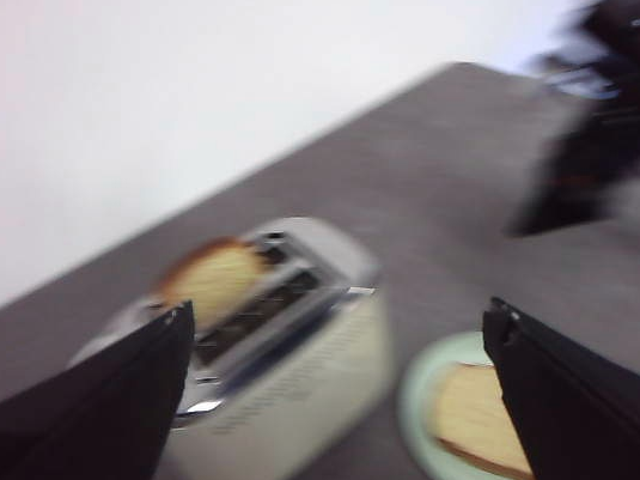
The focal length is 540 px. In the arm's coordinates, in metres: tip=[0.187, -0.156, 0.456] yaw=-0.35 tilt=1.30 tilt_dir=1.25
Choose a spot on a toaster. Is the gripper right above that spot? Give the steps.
Toaster: at (296, 388)
Where the gripper would land: below the image
Gap right in the image ≈ -0.081 m
Gap up in the image ≈ 0.215 m
Image right, in the arm's axes = (cos(yaw), sin(yaw)) = (cos(-0.35), sin(-0.35)) = (0.939, -0.343)
Image up, in the arm's axes = (-sin(yaw), cos(yaw)) = (0.343, 0.939)
Move = gap right × image right + gap up × image up = -0.081 × (0.939, -0.343) + 0.215 × (0.343, 0.939) = (-0.002, 0.230) m
New position = tip + move = (0.187, -0.156) + (-0.002, 0.230) = (0.185, 0.074) m
Distance to move = √((-0.002)² + 0.230²) = 0.230 m
Lined up (within 0.02 m)? 0.230 ≥ 0.02, so no
